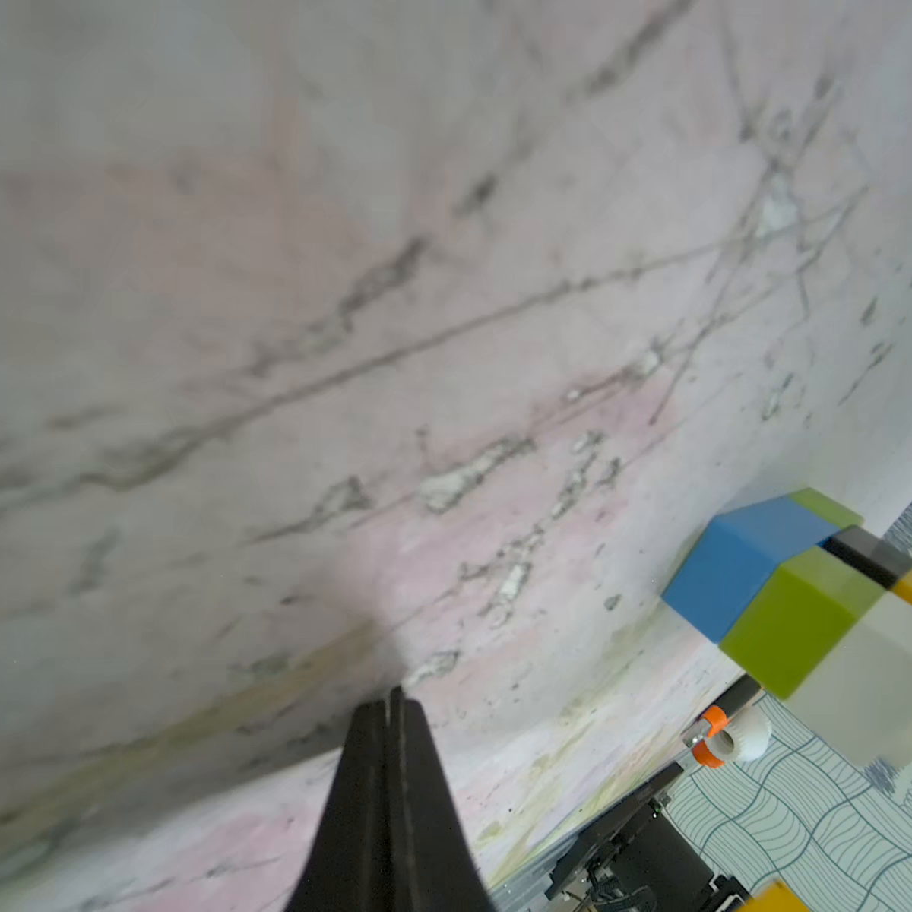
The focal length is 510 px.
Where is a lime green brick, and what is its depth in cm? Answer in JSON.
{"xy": [814, 596], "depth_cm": 13.3}
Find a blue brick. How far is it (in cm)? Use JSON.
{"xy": [763, 533], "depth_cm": 15.2}
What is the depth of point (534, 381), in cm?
7.2
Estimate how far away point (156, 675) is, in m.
0.061
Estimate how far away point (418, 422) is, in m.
0.063
